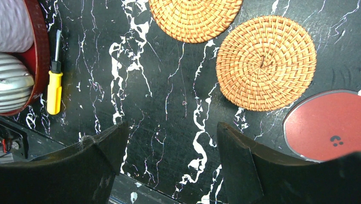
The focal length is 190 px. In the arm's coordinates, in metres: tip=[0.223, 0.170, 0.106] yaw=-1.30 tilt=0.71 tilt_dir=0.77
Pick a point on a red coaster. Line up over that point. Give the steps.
Red coaster: pixel (325, 125)
Spot straight below the gripper: (201, 100)
Gap right in the image ≈ 0.134 m
Gap up in the image ≈ -0.017 m
Image right, in the arm's axes = (cos(yaw), sin(yaw)) = (cos(-1.30), sin(-1.30)) = (0.267, -0.964)
Image up, in the arm's axes = (-sin(yaw), cos(yaw)) = (0.964, 0.267)
Move = gap right · image right + gap up · image up = 0.134 · (0.267, -0.964) + (-0.017) · (0.964, 0.267) = (0.019, -0.134) m
Target = tip + move = (0.223, 0.170) + (0.019, -0.134) = (0.242, 0.036) m
Length of the move = √(0.019² + (-0.134)²) = 0.135 m
Lined up to begin with (within 0.02 m)? 0.135 ≥ 0.02, so no
